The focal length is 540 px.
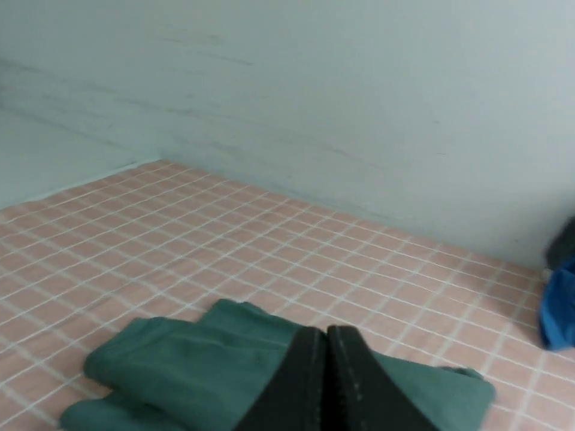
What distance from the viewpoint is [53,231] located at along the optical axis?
82.5 centimetres

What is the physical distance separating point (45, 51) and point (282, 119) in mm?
648

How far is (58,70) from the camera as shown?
124.4 cm

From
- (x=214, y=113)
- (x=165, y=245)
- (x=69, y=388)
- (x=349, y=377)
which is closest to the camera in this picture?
(x=349, y=377)

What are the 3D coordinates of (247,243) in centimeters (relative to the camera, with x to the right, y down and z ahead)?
(-5.9, 4.2, 81.2)

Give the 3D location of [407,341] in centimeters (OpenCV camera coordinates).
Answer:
(13.5, 14.1, 60.2)

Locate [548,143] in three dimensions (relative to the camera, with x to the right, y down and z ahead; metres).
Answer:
(0.336, -0.092, 0.691)

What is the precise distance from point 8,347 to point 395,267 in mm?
479

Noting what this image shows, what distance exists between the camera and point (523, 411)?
50.6 cm

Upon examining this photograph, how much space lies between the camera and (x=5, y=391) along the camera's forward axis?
1.706 ft

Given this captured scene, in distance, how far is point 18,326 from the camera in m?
0.613

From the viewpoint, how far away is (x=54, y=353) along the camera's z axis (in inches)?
22.52

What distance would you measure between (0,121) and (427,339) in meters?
1.179

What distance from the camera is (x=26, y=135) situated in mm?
1250

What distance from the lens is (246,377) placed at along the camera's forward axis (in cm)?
48.1

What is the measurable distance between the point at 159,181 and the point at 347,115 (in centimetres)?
38.8

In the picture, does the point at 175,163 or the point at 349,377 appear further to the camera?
the point at 175,163

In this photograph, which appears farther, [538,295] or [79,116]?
[79,116]

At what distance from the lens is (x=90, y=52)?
115.6 cm

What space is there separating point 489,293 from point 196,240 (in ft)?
1.380

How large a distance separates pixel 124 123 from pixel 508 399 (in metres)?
0.943

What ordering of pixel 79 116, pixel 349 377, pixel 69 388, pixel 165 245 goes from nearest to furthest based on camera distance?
1. pixel 349 377
2. pixel 69 388
3. pixel 165 245
4. pixel 79 116

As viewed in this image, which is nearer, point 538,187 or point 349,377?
point 349,377
